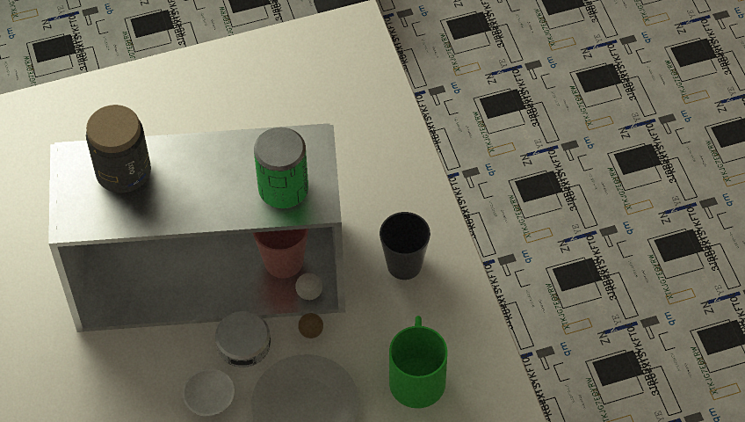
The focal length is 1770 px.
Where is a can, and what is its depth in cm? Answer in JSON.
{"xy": [242, 338], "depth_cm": 274.2}
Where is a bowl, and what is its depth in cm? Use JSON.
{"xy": [208, 392], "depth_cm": 272.8}
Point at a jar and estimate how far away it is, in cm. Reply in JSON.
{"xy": [118, 149], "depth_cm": 250.6}
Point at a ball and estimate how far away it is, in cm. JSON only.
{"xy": [308, 286], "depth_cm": 277.1}
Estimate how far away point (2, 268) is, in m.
2.852
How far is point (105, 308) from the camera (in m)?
2.800
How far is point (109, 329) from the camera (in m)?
2.790
